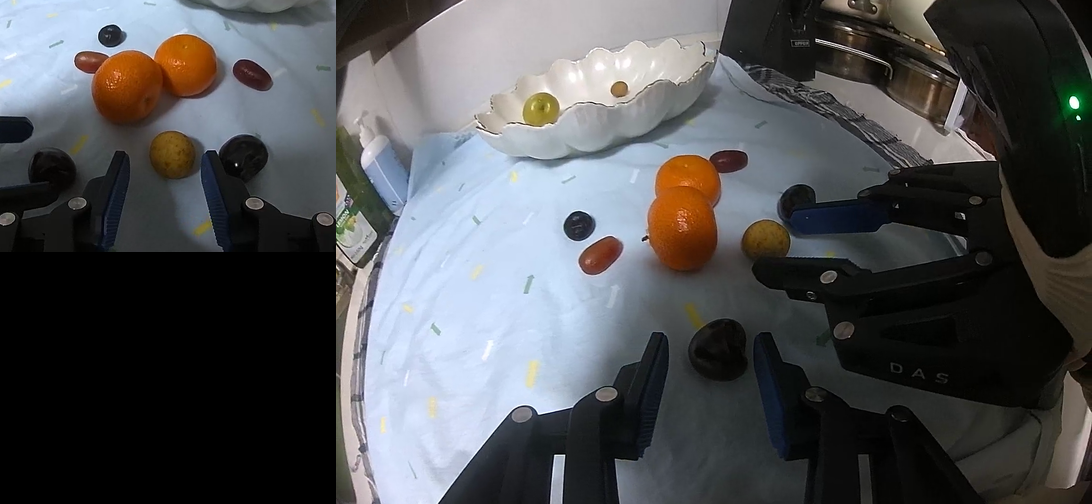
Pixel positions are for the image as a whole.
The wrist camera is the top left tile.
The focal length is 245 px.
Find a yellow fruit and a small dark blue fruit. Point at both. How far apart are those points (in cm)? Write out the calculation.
Yellow fruit: at (172, 155), depth ≈ 12.4 cm
Small dark blue fruit: at (111, 35), depth ≈ 20.7 cm
Gap across the image ≈ 9.6 cm
Depth gap = 20.7 − 12.4 = 8.3 cm
Distance = √(gap across the image² + depth gap²) = √(9.6² + 8.3²) = 12.7 cm
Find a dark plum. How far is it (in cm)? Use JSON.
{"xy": [52, 167], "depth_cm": 11.9}
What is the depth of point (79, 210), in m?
0.07
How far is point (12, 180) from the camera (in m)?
0.12
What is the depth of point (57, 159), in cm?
12.2
